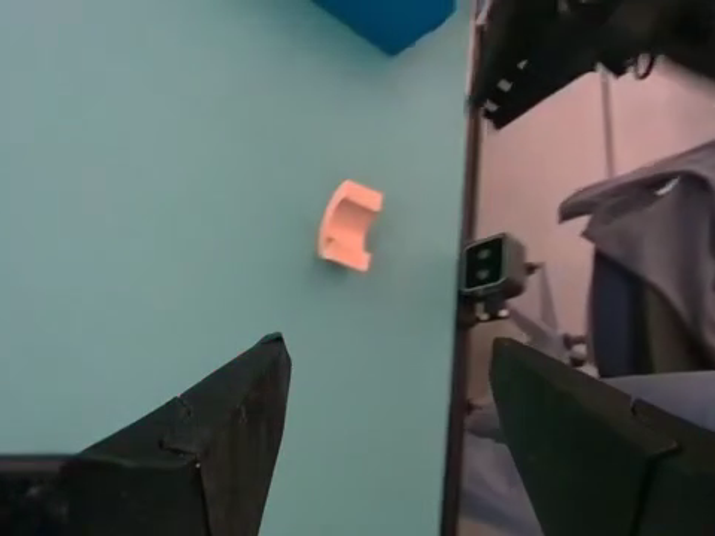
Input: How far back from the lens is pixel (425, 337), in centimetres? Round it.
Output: about 37 centimetres
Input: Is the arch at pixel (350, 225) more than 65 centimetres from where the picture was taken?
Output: no
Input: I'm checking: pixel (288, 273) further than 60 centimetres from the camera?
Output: no
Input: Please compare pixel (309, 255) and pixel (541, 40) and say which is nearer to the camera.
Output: pixel (541, 40)
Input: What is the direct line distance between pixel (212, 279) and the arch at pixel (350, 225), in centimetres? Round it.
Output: about 10 centimetres
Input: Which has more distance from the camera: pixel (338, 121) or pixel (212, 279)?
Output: pixel (338, 121)
